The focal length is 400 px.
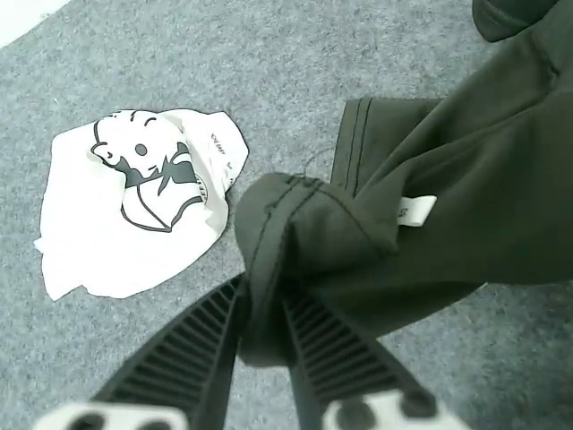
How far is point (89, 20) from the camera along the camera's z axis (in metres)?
0.419

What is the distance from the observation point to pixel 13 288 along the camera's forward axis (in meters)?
0.380

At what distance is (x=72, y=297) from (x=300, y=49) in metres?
0.281

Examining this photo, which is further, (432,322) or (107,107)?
(107,107)

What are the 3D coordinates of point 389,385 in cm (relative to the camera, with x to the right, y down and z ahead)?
(2.2, 3.6, 8.5)

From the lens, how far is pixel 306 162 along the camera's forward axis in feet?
0.962

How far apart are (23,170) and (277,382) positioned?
0.334 meters

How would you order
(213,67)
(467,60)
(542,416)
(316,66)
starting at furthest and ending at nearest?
(213,67) > (316,66) > (467,60) > (542,416)

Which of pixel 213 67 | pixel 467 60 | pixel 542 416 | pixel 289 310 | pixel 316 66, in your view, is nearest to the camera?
pixel 289 310

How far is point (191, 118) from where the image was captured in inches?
12.92

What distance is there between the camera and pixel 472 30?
10.52 inches

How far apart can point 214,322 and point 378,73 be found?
237 mm

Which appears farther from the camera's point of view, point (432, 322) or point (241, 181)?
point (241, 181)

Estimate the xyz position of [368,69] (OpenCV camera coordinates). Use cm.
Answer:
(5.9, -10.5, 28.9)

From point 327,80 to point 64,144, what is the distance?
20.8cm

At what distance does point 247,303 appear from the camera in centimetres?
12.2

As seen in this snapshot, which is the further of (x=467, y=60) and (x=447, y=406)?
(x=467, y=60)

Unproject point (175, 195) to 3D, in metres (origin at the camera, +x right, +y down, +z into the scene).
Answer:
(-0.079, -0.015, 0.293)

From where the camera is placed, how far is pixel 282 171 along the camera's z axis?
0.299 meters

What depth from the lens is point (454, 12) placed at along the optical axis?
274 millimetres

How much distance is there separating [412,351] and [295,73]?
0.213m

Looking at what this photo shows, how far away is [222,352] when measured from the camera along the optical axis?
98 mm

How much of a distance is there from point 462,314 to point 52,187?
1.048 feet
